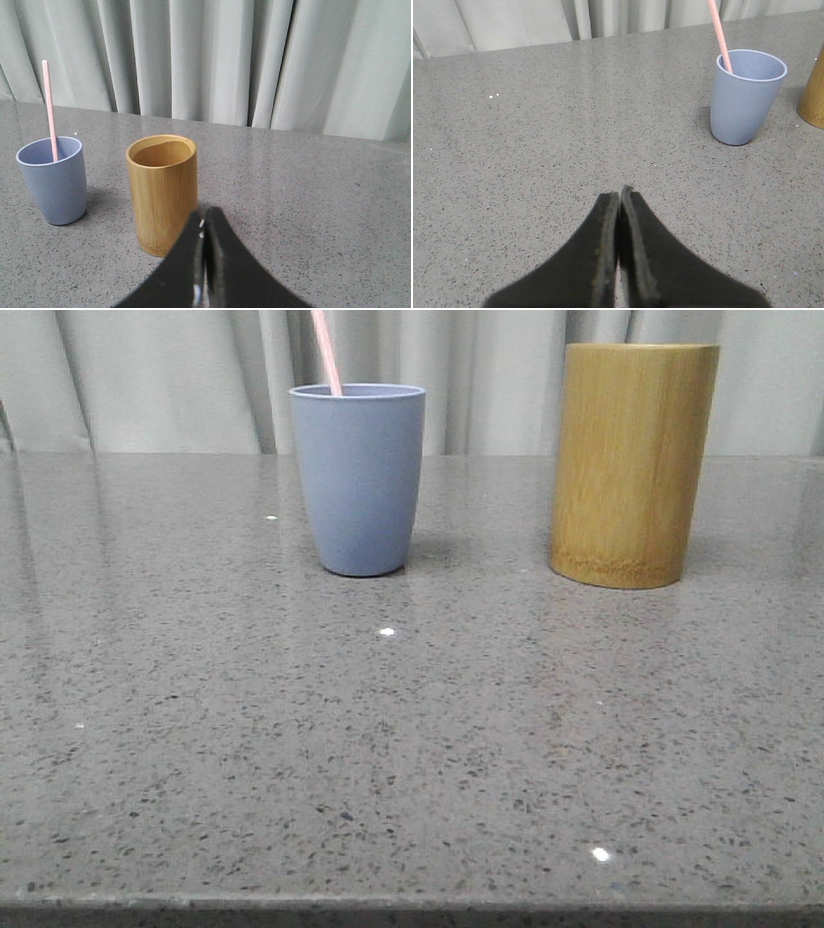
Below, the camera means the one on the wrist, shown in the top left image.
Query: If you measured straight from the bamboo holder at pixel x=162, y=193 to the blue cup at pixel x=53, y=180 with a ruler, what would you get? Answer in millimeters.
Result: approximately 149 mm
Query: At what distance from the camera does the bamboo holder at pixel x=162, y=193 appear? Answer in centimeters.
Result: approximately 34 cm
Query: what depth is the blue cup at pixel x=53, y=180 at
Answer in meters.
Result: approximately 0.39 m
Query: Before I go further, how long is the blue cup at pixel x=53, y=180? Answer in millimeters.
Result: approximately 119 mm
